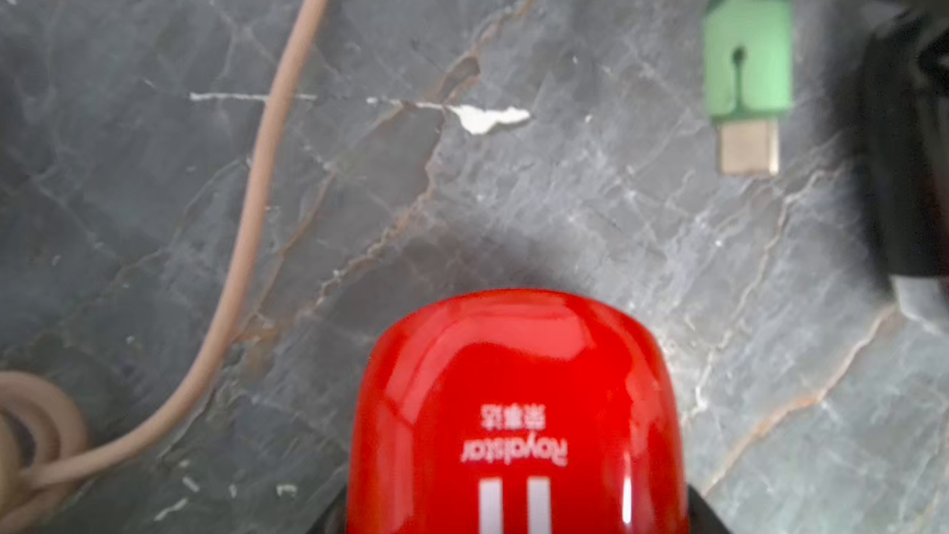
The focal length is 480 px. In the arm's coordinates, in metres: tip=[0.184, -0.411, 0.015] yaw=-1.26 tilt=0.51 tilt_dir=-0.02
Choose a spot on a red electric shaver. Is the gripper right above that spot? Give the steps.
Red electric shaver: at (516, 447)
Going straight down, the gripper lands at: (514, 480)
Error right in the picture ≈ -0.006 m
Error up in the picture ≈ 0.022 m
Picture right, in the arm's axes = (cos(yaw), sin(yaw)) = (cos(-1.26), sin(-1.26)) = (0.306, -0.952)
Picture up, in the arm's axes = (-sin(yaw), cos(yaw)) = (0.952, 0.306)
Move = error right × picture right + error up × picture up = -0.006 × (0.306, -0.952) + 0.022 × (0.952, 0.306) = (0.019, 0.012) m
Goal = tip + move = (0.184, -0.411) + (0.019, 0.012) = (0.203, -0.399) m
Distance to move = √(0.019² + 0.012²) = 0.022 m
Lined up (within 0.02 m)? 0.022 ≥ 0.02, so no
